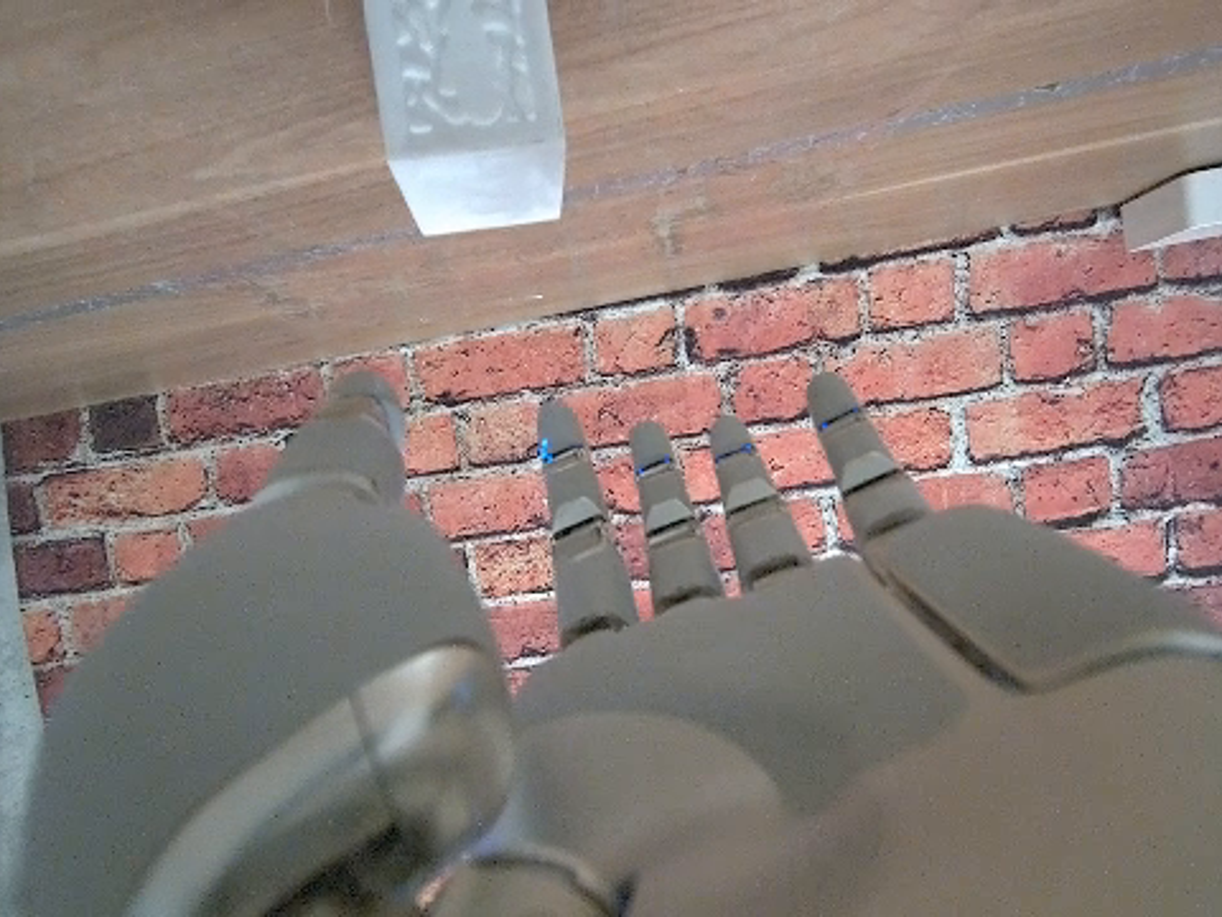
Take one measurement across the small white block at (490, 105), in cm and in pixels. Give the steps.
True span ≈ 5.2 cm
Opposite edges: (381, 122), (558, 96)
Apparent span = sqrt((558 - 381)^2 + (122 - 96)^2) = 179 px
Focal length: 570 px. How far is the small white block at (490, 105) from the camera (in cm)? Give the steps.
Depth = focal length * true span / apparent span = 570 * 5.2 / 179 = 16.6 cm
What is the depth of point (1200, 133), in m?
0.403
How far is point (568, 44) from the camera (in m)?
0.207
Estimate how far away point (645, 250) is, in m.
0.449
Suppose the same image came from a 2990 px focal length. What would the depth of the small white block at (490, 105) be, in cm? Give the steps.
Depth = focal length * true span / apparent span = 2990 * 5.2 / 179 = 86.9 cm
